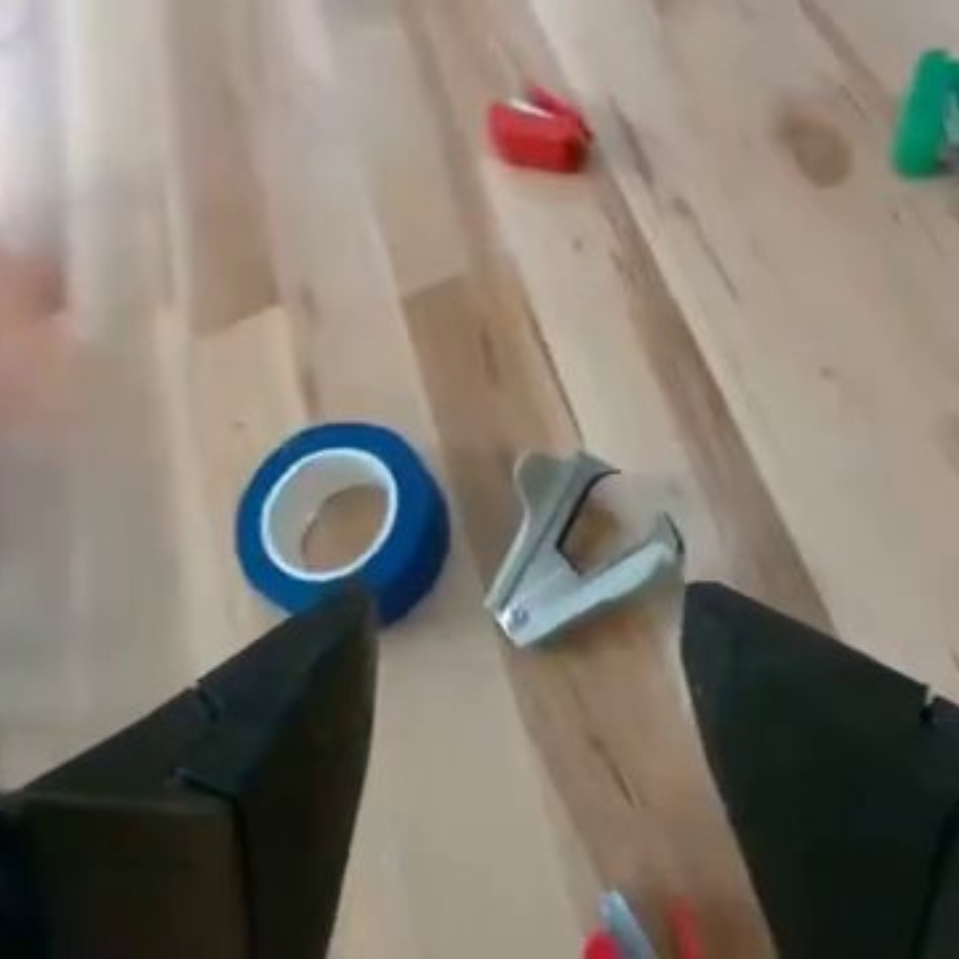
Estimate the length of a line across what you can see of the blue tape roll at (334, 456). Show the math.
True size ≈ 6.6 cm
Edges: (240, 507), (446, 531)
Size in the image = √((446 − 240)² + (531 − 507)²) = 207 px
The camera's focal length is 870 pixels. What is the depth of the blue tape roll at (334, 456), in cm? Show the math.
Depth = focal length × true size ÷ size in the image = 870 × 6.6 ÷ 207 = 27.7 cm
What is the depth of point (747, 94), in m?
0.32
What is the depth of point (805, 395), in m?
0.26
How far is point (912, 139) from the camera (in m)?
0.28
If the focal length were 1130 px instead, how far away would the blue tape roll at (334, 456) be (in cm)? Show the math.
Depth = focal length × true size ÷ size in the image = 1130 × 6.6 ÷ 207 = 36.0 cm
